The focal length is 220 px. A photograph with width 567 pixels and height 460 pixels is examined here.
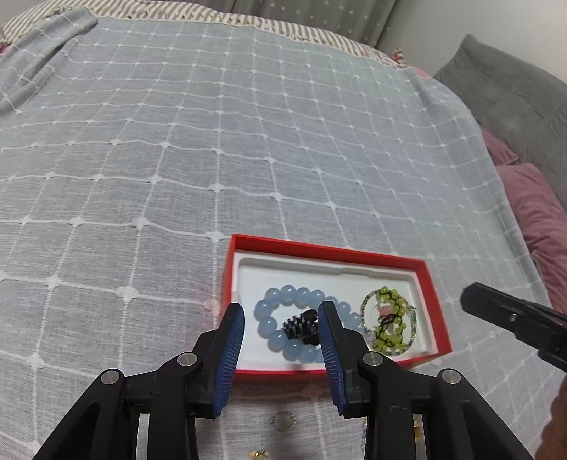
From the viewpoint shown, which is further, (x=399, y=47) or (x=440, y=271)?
(x=399, y=47)

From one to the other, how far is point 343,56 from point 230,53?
341 millimetres

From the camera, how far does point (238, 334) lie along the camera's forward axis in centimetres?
10.5

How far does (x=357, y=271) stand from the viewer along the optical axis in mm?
212

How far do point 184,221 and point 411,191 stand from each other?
1.288 ft

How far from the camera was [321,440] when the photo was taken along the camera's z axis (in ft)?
0.493

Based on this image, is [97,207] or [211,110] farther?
[211,110]

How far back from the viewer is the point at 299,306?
17.7 centimetres

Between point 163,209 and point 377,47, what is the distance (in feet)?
8.153

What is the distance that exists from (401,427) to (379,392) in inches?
0.56

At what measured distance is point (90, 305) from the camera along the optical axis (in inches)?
6.22

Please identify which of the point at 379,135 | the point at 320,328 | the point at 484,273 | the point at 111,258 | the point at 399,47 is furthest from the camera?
the point at 399,47

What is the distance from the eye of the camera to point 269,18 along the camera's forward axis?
155.9 centimetres

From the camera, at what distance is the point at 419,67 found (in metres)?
1.403

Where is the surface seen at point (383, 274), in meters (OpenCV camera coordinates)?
(0.089, 0.033, 0.218)

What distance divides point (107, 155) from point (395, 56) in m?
0.953

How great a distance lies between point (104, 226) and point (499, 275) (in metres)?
0.607

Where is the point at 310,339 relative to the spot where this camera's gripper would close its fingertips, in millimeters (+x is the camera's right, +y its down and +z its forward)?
(18, 32, 30)

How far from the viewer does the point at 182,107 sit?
39.0 cm

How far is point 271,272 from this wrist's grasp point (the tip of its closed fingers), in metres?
0.059

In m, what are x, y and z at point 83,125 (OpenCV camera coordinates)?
(-0.313, -0.175, 0.287)

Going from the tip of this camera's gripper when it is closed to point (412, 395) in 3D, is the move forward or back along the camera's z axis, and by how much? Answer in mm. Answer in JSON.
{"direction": "back", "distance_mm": 69}

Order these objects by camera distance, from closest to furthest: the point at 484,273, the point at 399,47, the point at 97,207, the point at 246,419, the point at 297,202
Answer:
the point at 246,419
the point at 97,207
the point at 297,202
the point at 484,273
the point at 399,47

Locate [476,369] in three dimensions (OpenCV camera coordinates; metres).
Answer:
(0.238, 0.163, 0.223)

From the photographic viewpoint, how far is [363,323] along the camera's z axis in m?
0.187

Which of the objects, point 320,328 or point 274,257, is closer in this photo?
point 320,328

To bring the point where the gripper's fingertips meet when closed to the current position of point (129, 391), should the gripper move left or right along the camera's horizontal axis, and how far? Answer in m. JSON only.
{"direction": "left", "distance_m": 0.047}
